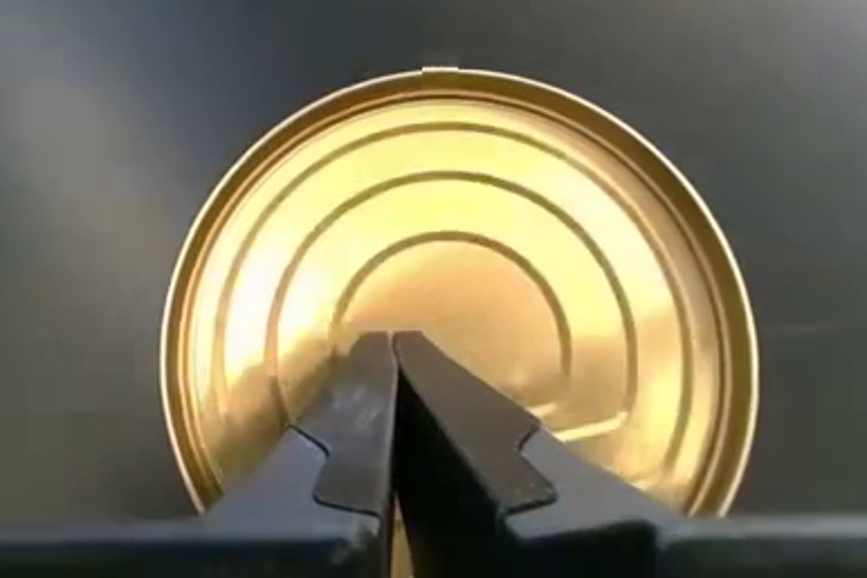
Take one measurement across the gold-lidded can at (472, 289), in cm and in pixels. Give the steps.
Physical size: about 8.6 cm
Endpoints: (172, 285), (745, 293)
Size in the image = sqrt((745 - 172)^2 + (293 - 285)^2) = 573 px
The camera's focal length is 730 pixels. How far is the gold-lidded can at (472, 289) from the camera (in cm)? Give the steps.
Depth = focal length * physical size / size in the image = 730 * 8.6 / 573 = 11.0 cm
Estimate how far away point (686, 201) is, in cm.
11.0
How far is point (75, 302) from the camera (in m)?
0.123
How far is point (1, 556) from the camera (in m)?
0.035
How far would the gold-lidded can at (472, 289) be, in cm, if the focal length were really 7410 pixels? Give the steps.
Depth = focal length * physical size / size in the image = 7410 * 8.6 / 573 = 111.2 cm
